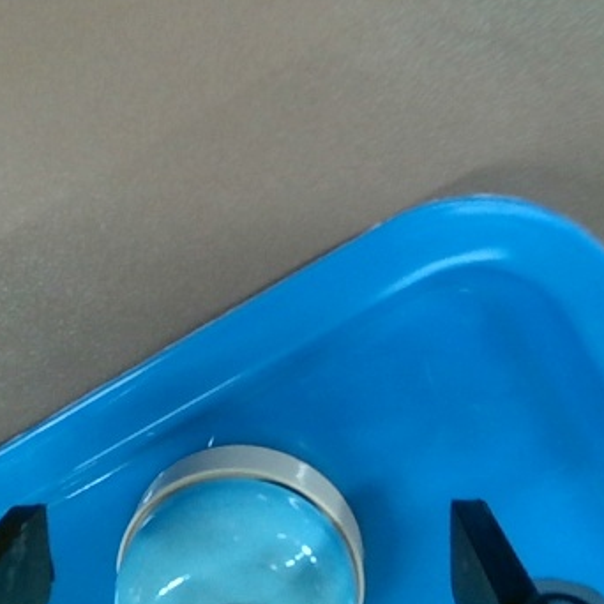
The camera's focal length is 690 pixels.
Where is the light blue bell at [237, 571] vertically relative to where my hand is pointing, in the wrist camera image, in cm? down by 0.6 cm
